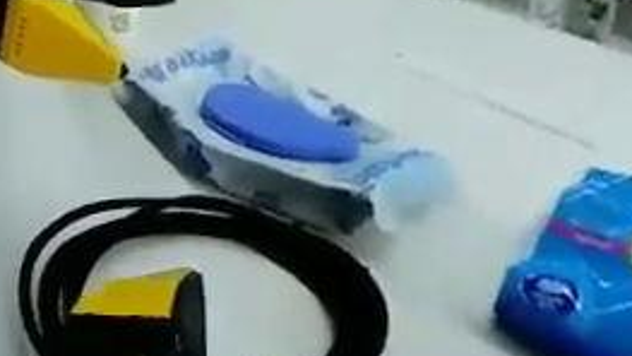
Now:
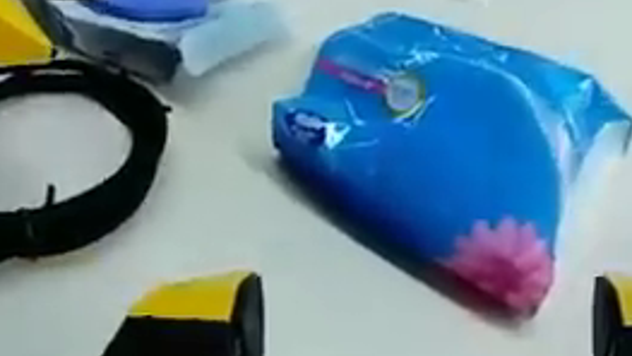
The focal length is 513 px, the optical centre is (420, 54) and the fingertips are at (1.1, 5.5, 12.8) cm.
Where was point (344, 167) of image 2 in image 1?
[601, 332]
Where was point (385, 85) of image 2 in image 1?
[628, 245]
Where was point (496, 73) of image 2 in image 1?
out of view
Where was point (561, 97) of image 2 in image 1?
out of view
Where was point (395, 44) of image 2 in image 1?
[631, 205]
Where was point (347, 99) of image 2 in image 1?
[583, 261]
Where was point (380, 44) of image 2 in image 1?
[616, 205]
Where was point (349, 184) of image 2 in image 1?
[607, 349]
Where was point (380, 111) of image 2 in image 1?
[626, 272]
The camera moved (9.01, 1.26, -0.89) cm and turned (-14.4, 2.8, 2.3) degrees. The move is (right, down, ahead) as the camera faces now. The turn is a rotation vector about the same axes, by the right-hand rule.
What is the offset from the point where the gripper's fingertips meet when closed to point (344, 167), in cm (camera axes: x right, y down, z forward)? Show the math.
Match in image 1: (601, 332)
Lens distortion: too large to triangulate
Depth by eye ≈ 19.4 cm
Right of the camera = (x - centre x) · depth / focal length = (344 - 420) · 19.4 / 513 = -2.9 cm
Down from the camera = (y - centre y) · depth / focal length = (167 - 54) · 19.4 / 513 = 4.3 cm
Offset = (right, down, depth) - fingertips = (-2.9, 4.3, 19.4) - (1.1, 5.5, 12.8) = (-4.0, -1.2, 6.6) cm
Would the fingertips close on that exact spot? no
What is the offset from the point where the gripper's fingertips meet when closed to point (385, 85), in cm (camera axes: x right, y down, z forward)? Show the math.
Match in image 1: (628, 245)
Lens distortion: too large to triangulate
Depth by eye ≈ 20.4 cm
Right of the camera = (x - centre x) · depth / focal length = (385 - 420) · 20.4 / 513 = -1.4 cm
Down from the camera = (y - centre y) · depth / focal length = (85 - 54) · 20.4 / 513 = 1.2 cm
Offset = (right, down, depth) - fingertips = (-1.4, 1.2, 20.4) - (1.1, 5.5, 12.8) = (-2.5, -4.3, 7.6) cm
Would the fingertips close on that exact spot? no
